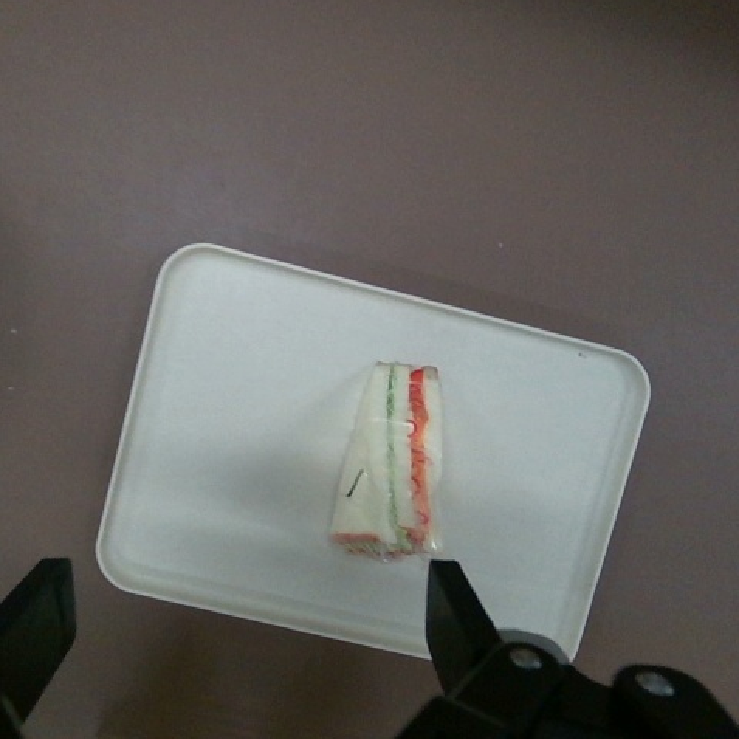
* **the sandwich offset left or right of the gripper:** 7.3 centimeters to the right
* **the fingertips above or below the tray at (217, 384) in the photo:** below
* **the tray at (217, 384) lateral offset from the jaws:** 4.7 centimeters to the left
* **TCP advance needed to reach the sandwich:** 23.5 centimeters
